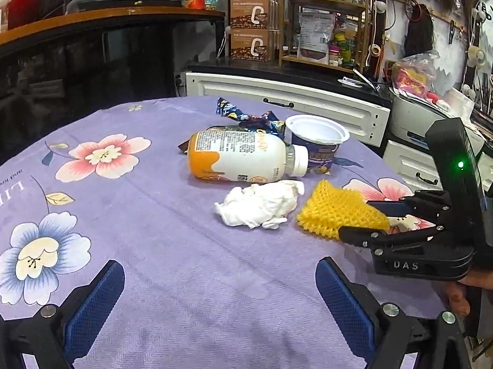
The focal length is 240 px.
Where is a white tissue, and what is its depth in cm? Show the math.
Location: (252, 206)
Edges: (216, 213), (296, 202)
Apparent size = √((296 - 216)² + (213 - 202)²) = 81 px
Real size ≈ 8.2 cm
Distance = focal length × real size / apparent size = 240 × 8.2 / 81 = 24.3 cm
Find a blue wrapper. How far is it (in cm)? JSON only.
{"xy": [268, 122], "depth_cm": 34.2}
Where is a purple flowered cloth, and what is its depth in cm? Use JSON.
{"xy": [220, 338], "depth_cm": 15.2}
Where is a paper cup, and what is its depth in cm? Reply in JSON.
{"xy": [317, 127], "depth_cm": 33.7}
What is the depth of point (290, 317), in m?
0.162
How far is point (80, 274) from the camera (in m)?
0.189
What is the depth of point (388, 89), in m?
0.673
